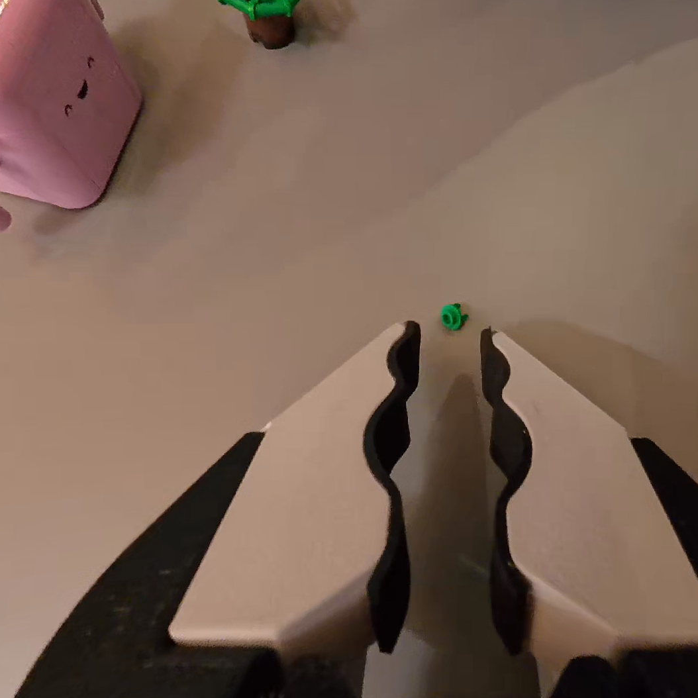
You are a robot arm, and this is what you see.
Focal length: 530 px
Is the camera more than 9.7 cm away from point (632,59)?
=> yes
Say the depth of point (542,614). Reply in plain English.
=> Point (542,614) sits 6.3 cm from the camera.
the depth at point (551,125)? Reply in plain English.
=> From the viewpoint of this photo, point (551,125) is 18.6 cm away.
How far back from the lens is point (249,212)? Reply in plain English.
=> Point (249,212) has a depth from the camera of 18.2 cm.
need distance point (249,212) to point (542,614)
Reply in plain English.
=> distance from point (249,212) to point (542,614) is roughly 15.1 cm
